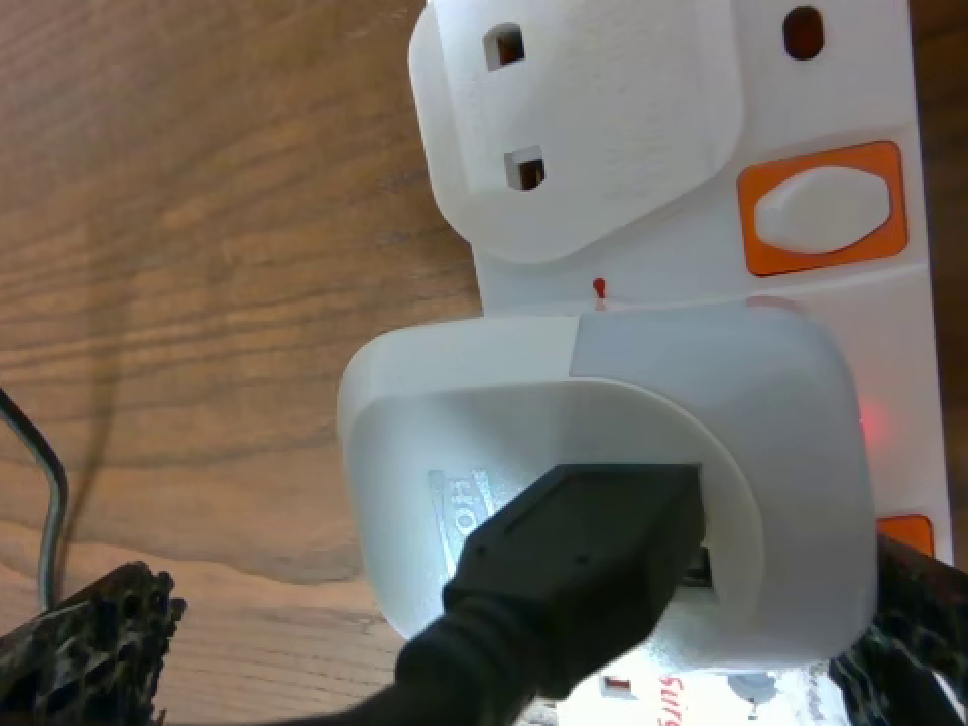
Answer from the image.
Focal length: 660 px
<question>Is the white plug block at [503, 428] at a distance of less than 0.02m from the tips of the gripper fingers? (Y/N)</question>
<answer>N</answer>
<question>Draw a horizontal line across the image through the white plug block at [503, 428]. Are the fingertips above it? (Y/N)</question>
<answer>N</answer>
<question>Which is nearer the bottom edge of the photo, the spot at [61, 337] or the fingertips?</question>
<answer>the fingertips</answer>
